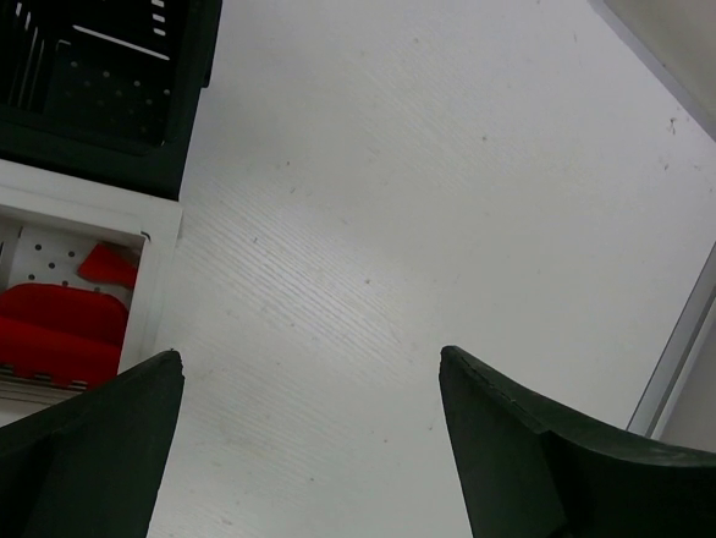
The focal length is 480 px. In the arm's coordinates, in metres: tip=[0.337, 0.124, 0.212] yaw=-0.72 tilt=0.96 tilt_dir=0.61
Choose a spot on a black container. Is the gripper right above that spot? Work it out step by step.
Black container: at (82, 88)
Spot straight below the gripper: (233, 339)
Error right in the picture ≈ -0.090 m
Error up in the picture ≈ 0.147 m
Picture right, in the arm's axes = (cos(yaw), sin(yaw)) = (cos(-0.72), sin(-0.72)) = (0.752, -0.659)
Picture up, in the arm's axes = (-sin(yaw), cos(yaw)) = (0.659, 0.752)
Move = error right × picture right + error up × picture up = -0.090 × (0.752, -0.659) + 0.147 × (0.659, 0.752) = (0.029, 0.170) m
New position = tip + move = (0.337, 0.124) + (0.029, 0.170) = (0.366, 0.294) m
Length of the move = √(0.029² + 0.170²) = 0.172 m
Lined up (within 0.02 m)? 0.172 ≥ 0.02, so no
